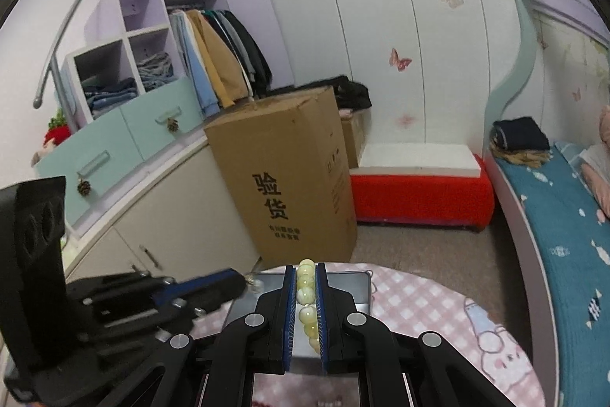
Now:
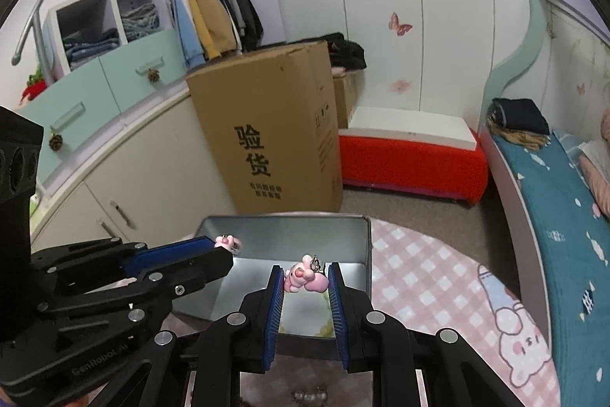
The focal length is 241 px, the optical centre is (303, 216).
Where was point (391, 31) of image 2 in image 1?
[392, 67]
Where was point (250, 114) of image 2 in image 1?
[267, 162]
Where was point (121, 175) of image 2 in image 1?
[148, 221]
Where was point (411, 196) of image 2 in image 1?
[423, 227]
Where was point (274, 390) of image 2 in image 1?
[301, 401]
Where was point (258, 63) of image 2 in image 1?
[271, 115]
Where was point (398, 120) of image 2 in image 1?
[406, 155]
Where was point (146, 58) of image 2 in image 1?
[164, 108]
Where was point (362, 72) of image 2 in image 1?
[368, 111]
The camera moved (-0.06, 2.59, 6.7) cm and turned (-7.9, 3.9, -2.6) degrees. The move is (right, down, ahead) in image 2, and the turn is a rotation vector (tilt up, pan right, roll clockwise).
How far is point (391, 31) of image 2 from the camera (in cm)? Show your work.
Same point in image 1: (392, 67)
Lens distortion: too large to triangulate
Estimated depth ≈ 91.0 cm
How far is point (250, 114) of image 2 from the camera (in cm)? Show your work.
Same point in image 1: (267, 162)
Lens distortion: too large to triangulate
Estimated depth ≈ 73.5 cm
